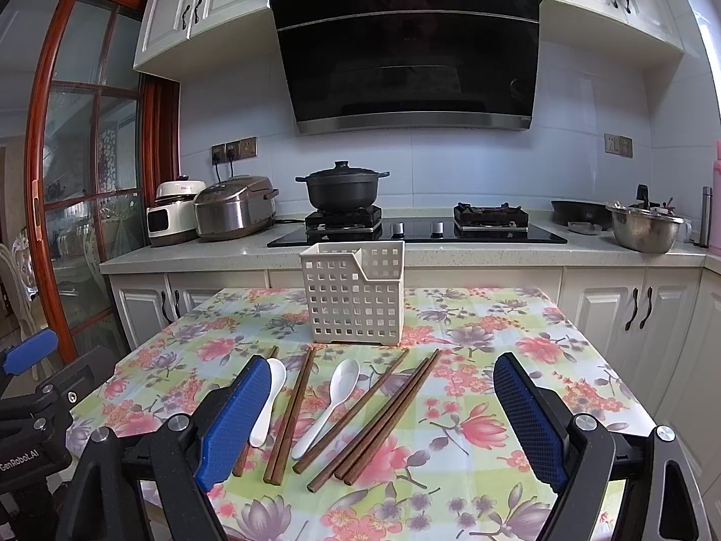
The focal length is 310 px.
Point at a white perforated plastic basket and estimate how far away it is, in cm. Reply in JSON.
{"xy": [354, 281], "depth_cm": 44.7}
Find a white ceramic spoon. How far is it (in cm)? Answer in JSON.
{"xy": [259, 438], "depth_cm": 27.6}
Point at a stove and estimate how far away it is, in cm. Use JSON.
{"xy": [474, 224], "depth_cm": 87.2}
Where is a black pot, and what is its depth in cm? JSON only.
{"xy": [343, 188], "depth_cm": 88.2}
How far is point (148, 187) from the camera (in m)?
1.18
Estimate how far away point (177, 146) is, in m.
1.24
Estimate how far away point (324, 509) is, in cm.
20.7
